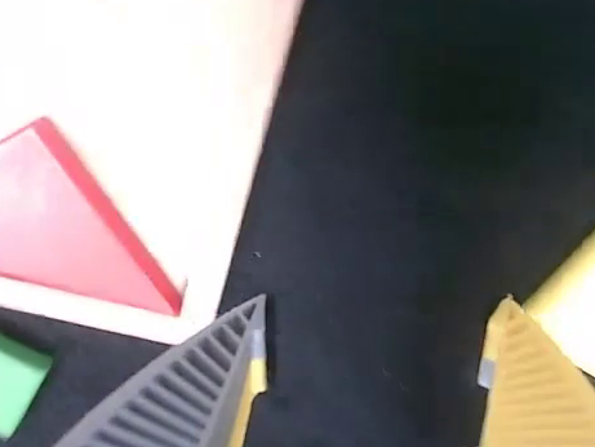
In three-dimensional space, how far apart are the point at (456, 354) and the point at (341, 0)? (Unit: millimetres) Leave out the unit.
119
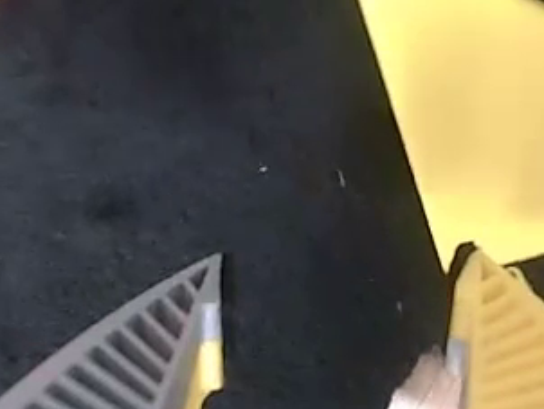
In three-dimensional space, how far apart are the point at (440, 336) and the point at (353, 114)? (Unit: millimetres) Leave out the unit.
50
